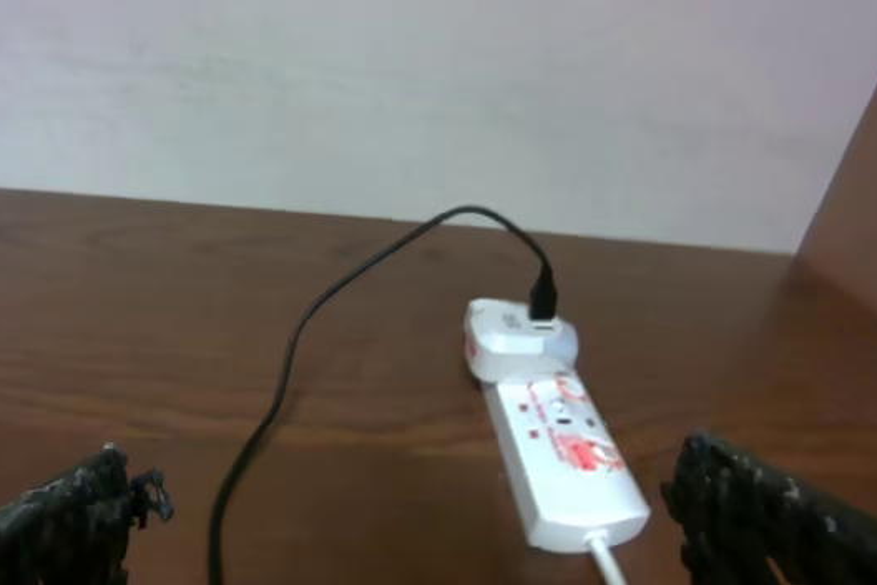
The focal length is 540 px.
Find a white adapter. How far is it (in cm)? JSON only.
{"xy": [578, 497], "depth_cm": 27.8}
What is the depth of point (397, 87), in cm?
55.5
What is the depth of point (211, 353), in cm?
38.9
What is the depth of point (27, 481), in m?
0.283
